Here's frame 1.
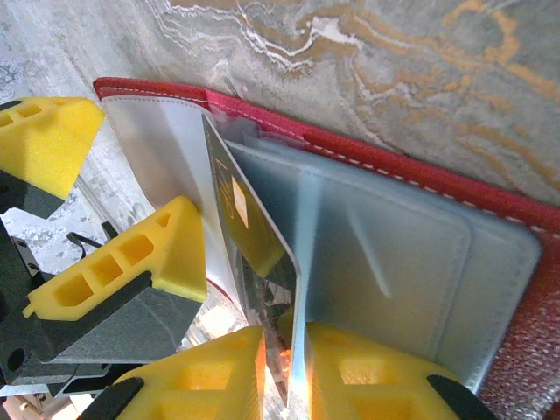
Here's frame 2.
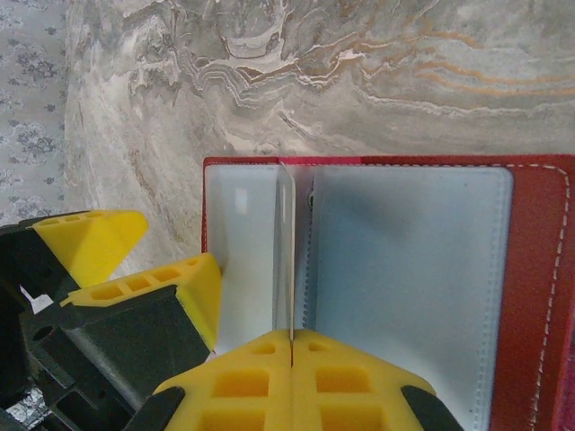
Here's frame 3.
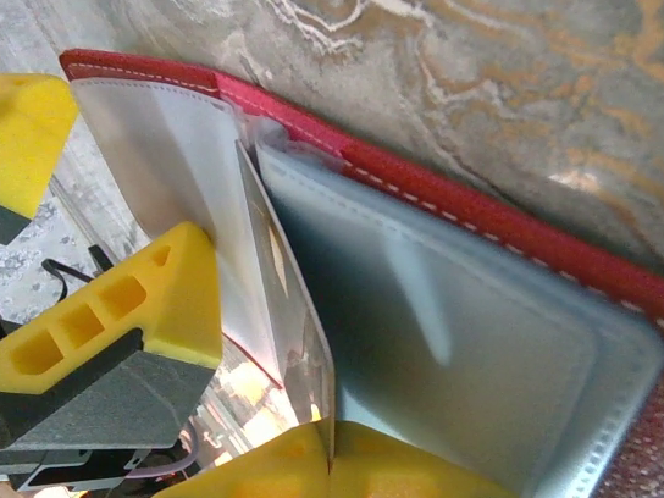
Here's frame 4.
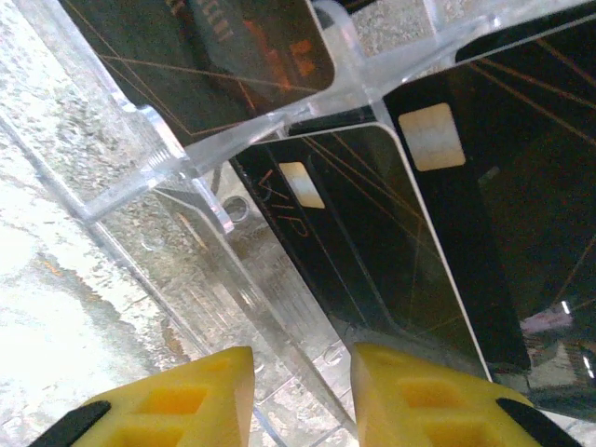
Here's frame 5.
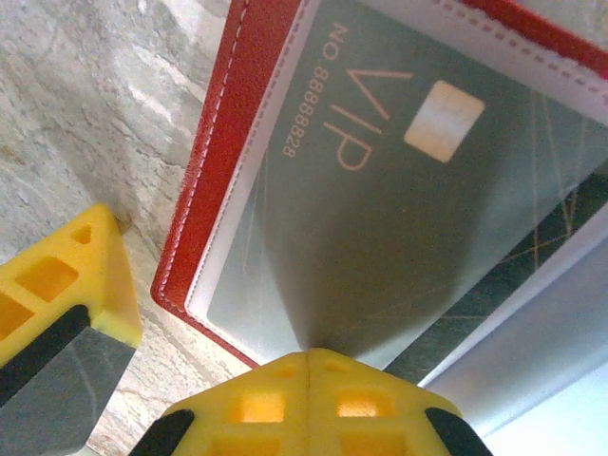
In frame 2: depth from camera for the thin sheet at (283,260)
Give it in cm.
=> 13.7 centimetres
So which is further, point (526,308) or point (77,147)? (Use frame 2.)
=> point (77,147)
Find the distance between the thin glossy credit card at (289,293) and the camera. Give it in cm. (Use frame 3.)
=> 9.0 centimetres
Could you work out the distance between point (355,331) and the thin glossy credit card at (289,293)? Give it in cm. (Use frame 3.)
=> 1.4 centimetres
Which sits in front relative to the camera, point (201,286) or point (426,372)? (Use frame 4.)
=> point (426,372)
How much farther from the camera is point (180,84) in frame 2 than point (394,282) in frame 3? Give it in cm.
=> 15.4 centimetres
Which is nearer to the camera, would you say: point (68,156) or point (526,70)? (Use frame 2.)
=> point (526,70)
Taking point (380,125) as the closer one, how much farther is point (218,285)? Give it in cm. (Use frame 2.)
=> 5.1 centimetres
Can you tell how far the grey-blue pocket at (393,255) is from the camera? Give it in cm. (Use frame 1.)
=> 6.5 centimetres
